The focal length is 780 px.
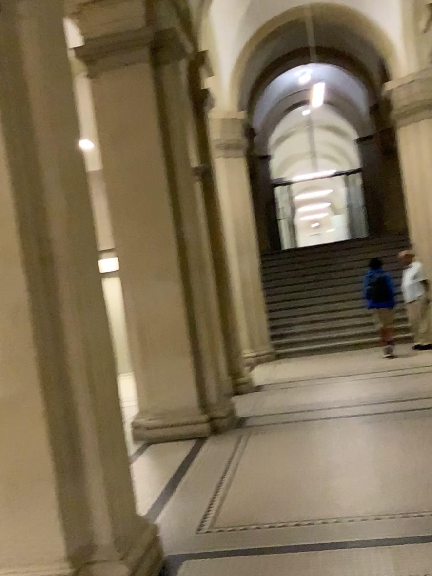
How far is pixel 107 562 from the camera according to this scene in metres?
3.89

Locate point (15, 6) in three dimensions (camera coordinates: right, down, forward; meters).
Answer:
(-1.00, -1.40, 3.91)

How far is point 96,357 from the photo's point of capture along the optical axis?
4.10m

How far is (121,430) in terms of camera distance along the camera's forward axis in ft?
14.3

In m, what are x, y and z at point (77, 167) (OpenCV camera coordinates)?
(-0.73, -0.63, 4.09)

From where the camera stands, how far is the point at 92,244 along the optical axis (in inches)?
167

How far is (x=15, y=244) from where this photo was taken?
3784mm

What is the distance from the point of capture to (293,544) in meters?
4.41

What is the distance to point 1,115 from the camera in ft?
12.5

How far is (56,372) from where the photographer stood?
3894 millimetres

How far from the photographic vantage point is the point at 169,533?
482 centimetres
